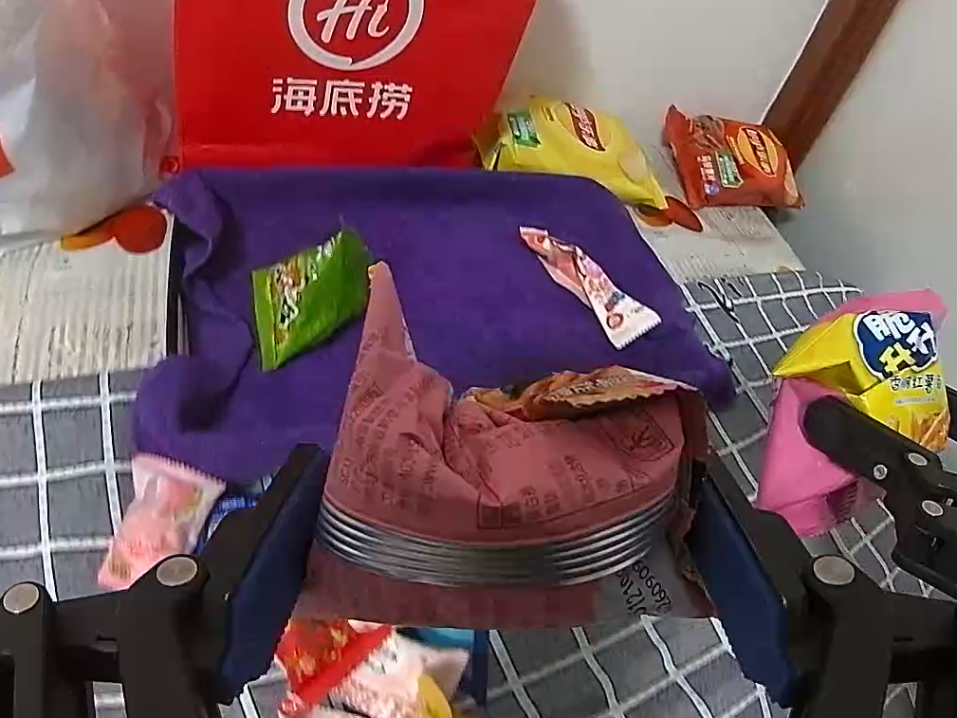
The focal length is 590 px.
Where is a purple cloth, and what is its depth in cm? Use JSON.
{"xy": [439, 250], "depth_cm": 41.0}
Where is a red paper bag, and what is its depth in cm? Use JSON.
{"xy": [362, 4], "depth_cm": 31.0}
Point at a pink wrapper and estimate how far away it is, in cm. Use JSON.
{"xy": [591, 284], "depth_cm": 40.8}
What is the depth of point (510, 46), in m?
0.362
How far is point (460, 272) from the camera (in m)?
0.404
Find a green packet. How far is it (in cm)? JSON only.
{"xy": [305, 297], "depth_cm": 30.3}
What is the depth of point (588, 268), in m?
0.420
